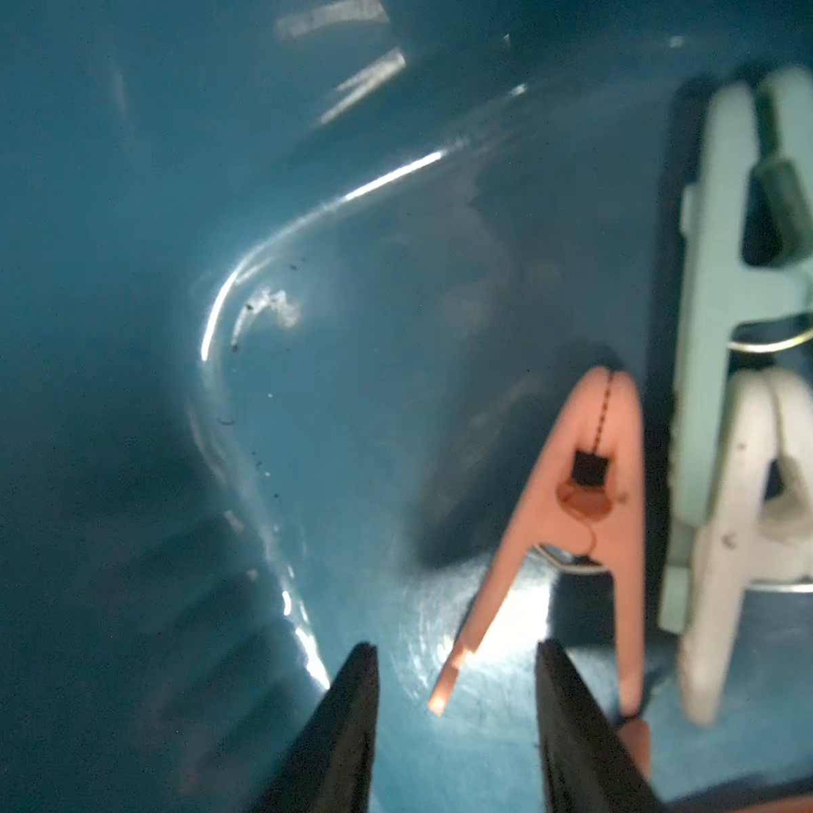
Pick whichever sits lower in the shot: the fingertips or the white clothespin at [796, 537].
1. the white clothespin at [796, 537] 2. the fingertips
2. the fingertips

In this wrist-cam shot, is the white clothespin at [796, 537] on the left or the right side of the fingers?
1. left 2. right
2. right

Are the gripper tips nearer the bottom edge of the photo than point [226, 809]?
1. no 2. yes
1. no

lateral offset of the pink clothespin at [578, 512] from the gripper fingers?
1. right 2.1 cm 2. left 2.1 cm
1. right 2.1 cm

